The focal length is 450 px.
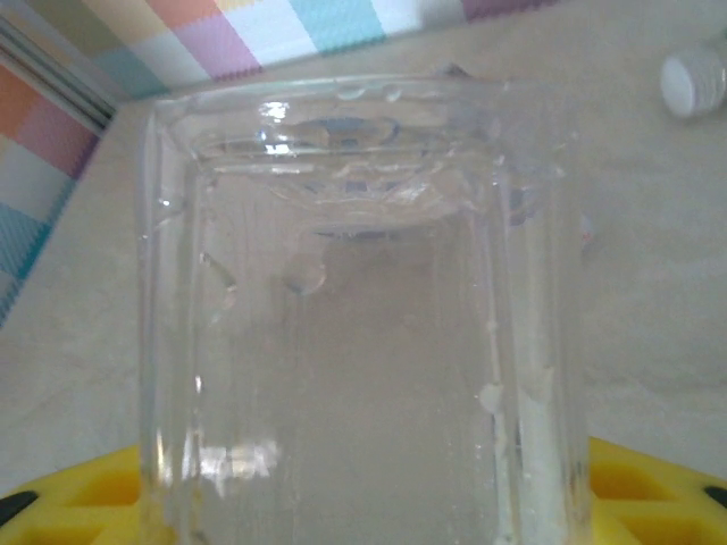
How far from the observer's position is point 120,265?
0.515m

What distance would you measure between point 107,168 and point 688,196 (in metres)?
0.673

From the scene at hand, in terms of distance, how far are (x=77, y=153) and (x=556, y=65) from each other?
27.90 inches

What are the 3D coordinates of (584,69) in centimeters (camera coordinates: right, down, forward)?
(18.2, -16.5, 35.6)

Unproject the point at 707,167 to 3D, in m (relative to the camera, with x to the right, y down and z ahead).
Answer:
(0.225, -0.069, 0.284)

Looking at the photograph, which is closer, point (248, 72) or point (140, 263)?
point (140, 263)

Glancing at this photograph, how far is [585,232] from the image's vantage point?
30.0cm

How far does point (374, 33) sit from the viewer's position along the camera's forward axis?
483 millimetres

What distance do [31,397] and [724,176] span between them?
652 millimetres

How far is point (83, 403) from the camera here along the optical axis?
443mm

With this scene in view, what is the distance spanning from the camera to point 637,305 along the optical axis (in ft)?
0.879

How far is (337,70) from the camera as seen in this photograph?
1.613 ft

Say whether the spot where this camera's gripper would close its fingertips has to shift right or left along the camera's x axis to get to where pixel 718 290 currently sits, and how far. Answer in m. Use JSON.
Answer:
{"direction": "right", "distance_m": 0.205}

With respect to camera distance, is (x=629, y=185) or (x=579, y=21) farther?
(x=579, y=21)

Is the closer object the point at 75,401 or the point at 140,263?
the point at 75,401

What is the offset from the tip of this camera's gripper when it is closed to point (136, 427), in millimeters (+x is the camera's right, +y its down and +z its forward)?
(-201, 103, 306)

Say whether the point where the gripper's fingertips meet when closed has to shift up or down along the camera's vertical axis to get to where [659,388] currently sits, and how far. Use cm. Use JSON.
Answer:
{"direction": "down", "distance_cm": 2.9}

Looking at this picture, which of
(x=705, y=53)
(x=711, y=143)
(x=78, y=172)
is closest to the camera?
(x=705, y=53)

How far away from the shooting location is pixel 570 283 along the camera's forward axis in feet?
0.937

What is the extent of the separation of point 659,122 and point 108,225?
1.928 feet

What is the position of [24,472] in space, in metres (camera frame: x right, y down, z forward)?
(-0.330, 0.196, 0.437)

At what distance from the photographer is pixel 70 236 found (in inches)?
23.33

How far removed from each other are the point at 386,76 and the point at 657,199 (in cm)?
27.3

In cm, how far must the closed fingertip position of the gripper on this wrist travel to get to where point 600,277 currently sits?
24.8

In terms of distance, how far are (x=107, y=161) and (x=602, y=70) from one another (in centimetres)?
62.5

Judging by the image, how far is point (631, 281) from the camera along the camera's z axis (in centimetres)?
27.6

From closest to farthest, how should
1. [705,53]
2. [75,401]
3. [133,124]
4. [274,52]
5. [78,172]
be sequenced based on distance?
[705,53]
[75,401]
[274,52]
[133,124]
[78,172]
